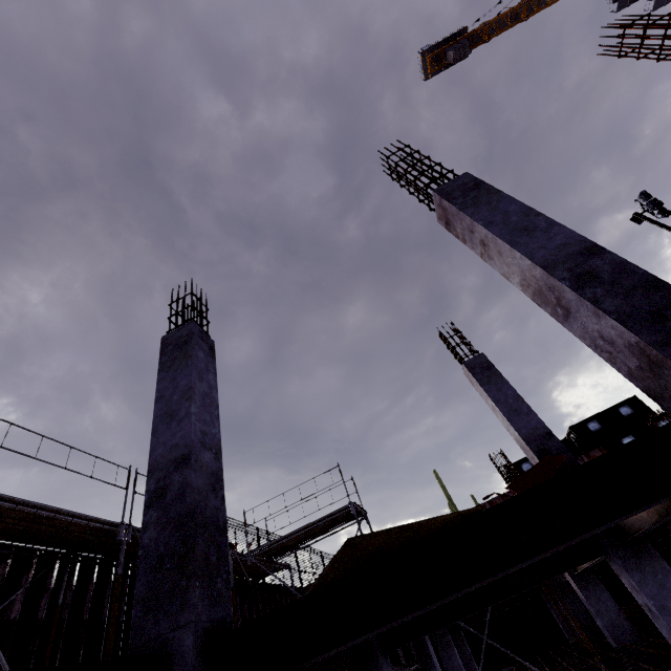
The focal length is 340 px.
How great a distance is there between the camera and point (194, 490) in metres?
3.59

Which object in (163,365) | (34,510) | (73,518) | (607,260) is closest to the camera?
(607,260)

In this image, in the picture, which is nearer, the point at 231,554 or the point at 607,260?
the point at 607,260

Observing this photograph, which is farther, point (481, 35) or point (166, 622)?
point (481, 35)

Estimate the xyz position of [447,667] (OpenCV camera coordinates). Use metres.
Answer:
(4.19, 12.45, 12.59)

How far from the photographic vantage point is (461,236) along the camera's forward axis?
509 cm

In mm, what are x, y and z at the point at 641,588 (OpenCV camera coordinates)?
(4846, 4015, 5320)

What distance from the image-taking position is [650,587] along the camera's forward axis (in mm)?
5289

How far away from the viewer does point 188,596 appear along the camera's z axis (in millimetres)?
2898

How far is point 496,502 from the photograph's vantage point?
25.4 m

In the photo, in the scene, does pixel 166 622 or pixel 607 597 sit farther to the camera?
pixel 607 597

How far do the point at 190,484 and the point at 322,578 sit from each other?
6.01 feet

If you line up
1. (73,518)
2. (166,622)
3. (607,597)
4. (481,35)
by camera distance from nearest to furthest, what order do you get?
(166,622), (73,518), (607,597), (481,35)

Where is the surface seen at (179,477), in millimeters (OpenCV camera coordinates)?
(-1717, 1566, 3699)

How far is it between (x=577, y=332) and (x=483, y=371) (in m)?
5.11

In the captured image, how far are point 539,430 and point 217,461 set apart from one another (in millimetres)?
6596

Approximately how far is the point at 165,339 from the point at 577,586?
1209 cm

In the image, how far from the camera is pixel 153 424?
438cm

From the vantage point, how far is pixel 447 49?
43.6m

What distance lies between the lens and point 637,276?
316cm

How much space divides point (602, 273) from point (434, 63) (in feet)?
184

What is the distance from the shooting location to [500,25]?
44406 mm

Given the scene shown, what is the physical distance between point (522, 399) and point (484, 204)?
505 cm
